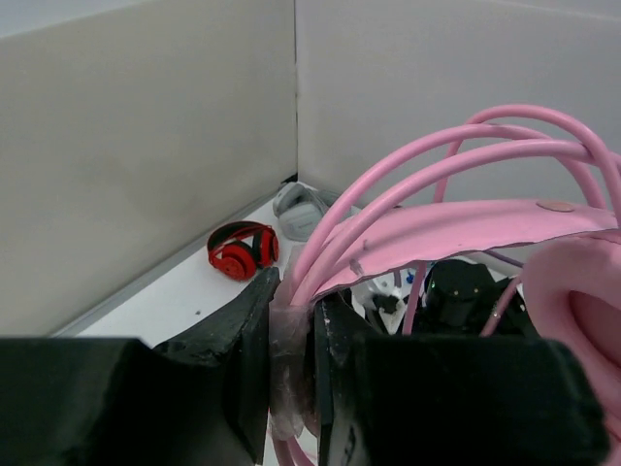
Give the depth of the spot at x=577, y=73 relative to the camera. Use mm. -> 617 mm.
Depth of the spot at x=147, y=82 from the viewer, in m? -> 0.678 m.
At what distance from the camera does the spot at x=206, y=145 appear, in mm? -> 859 mm.
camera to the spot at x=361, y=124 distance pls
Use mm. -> 949 mm.
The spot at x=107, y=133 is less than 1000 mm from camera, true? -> Yes.
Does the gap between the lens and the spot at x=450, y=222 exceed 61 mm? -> Yes.
